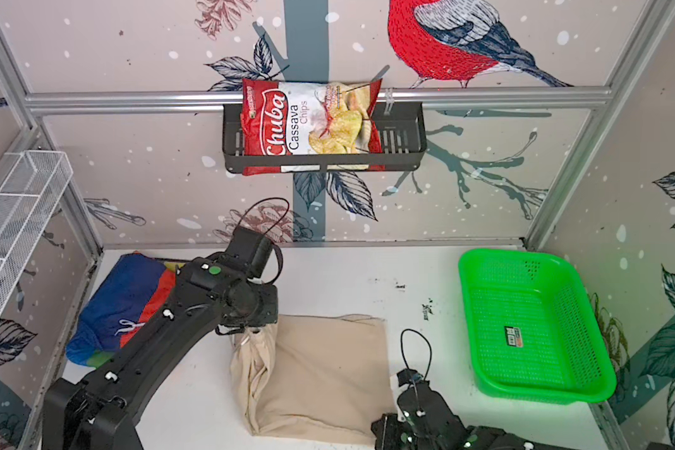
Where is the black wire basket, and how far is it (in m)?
(404, 148), 0.972 m
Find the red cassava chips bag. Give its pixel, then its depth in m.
(346, 129), 0.909 m
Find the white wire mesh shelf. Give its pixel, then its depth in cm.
(24, 189), 92.2 cm
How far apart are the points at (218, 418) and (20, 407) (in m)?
0.418
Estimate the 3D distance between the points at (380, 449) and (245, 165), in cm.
60.1
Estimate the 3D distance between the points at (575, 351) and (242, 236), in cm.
77.7
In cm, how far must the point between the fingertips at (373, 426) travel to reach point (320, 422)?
10.1
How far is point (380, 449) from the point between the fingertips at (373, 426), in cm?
11.0
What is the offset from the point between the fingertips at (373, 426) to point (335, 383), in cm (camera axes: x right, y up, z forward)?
-6.5, 6.6, 8.1
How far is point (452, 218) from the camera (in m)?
1.253
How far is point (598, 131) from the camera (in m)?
1.004
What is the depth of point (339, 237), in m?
1.276
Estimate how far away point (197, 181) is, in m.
1.149
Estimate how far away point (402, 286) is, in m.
1.158
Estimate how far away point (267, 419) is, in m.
0.904
